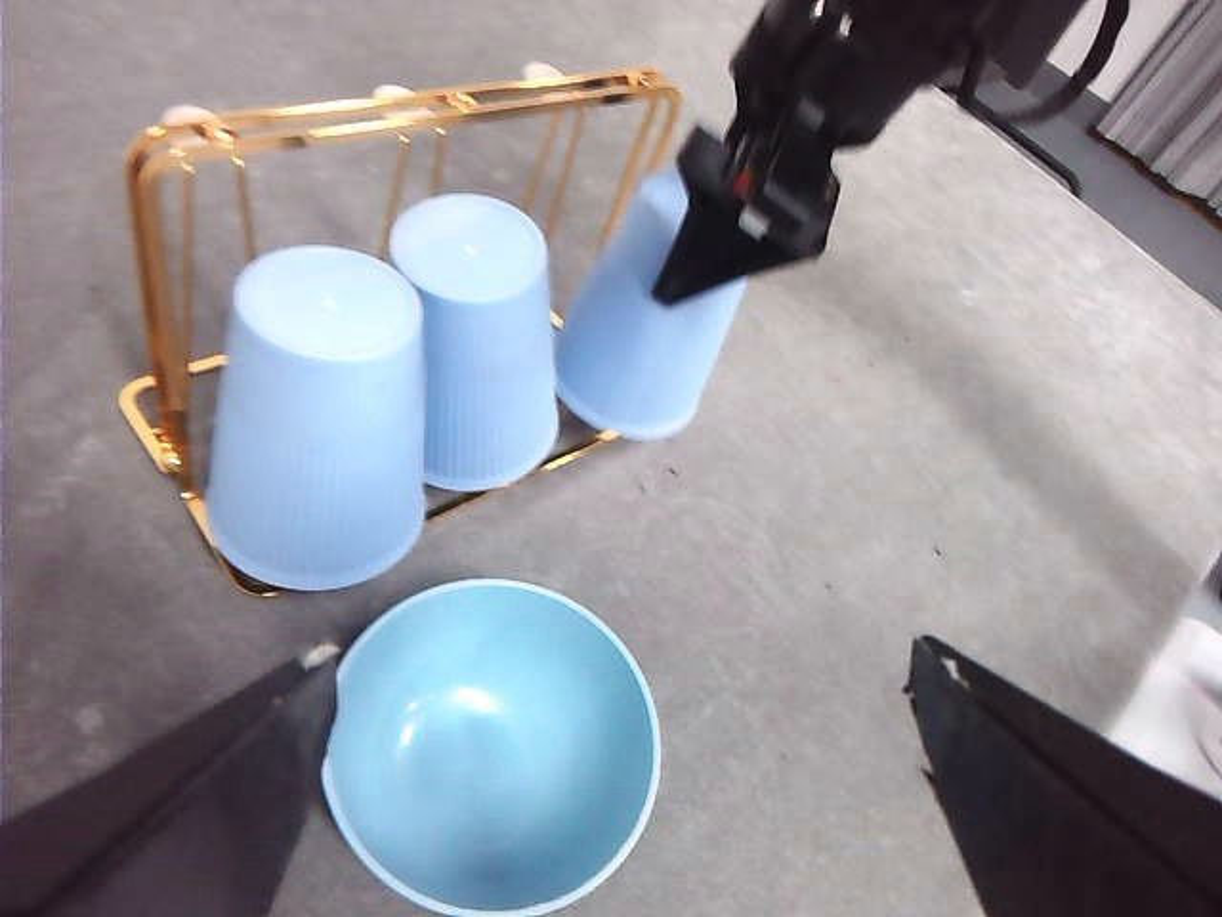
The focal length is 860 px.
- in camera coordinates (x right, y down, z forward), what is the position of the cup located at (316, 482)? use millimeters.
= (-105, 8, 296)
